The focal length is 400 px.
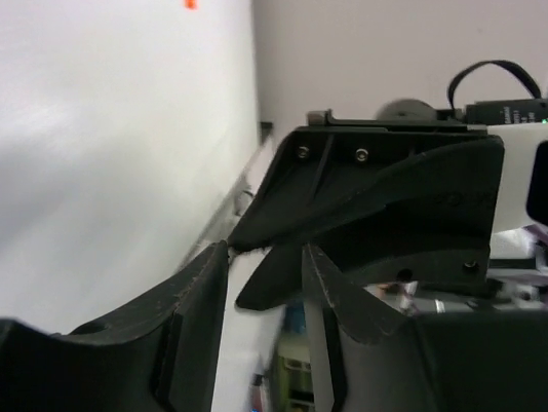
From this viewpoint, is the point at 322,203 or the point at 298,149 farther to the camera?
the point at 298,149

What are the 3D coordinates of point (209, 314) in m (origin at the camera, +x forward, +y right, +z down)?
(0.122, -0.019, 0.033)

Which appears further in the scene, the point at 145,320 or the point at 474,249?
the point at 474,249

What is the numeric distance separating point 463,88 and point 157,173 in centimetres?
62.3

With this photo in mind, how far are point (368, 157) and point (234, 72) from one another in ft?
1.780

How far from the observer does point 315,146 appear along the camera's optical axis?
0.202m

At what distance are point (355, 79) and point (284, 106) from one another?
16.5cm

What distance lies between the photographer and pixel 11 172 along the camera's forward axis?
10.79 inches

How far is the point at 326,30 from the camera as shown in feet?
2.588

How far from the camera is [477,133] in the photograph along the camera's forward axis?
18.5cm

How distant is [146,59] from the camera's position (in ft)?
1.380

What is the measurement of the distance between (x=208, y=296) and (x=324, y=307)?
0.043 metres

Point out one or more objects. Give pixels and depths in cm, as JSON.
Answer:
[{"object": "orange lego", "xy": [189, 0], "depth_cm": 50.1}]

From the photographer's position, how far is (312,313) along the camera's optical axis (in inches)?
4.65

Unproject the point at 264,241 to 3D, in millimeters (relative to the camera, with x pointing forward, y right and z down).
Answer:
(157, -4, 14)

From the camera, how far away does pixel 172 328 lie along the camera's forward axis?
0.083 meters

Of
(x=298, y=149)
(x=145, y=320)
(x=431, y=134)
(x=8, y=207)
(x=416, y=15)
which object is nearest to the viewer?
(x=145, y=320)

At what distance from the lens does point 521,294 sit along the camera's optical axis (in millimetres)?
978
